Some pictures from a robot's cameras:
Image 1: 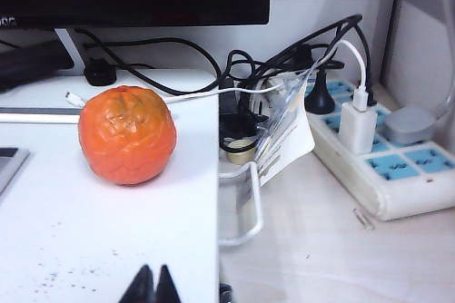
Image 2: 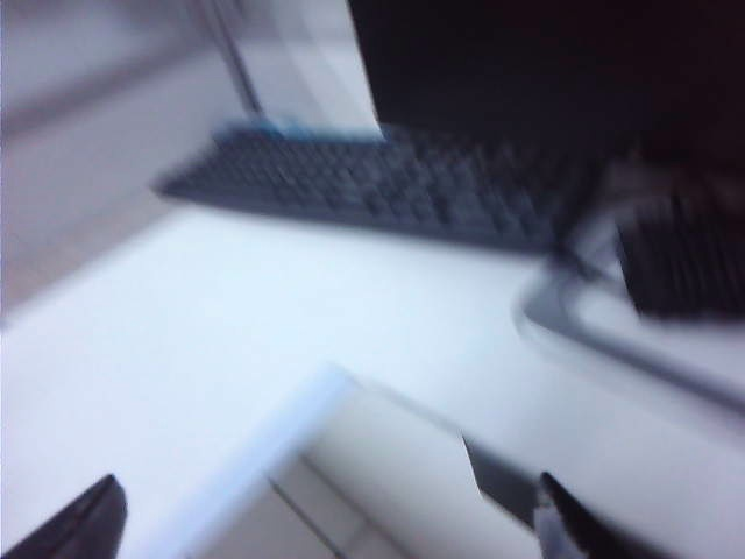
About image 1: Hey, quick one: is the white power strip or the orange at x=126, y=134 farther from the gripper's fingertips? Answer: The white power strip.
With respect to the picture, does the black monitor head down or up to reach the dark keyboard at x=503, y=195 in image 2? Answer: Down.
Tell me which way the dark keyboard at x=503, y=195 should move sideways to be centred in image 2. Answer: Left.
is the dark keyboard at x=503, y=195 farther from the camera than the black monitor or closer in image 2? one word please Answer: Farther.
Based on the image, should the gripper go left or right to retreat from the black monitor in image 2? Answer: Left.
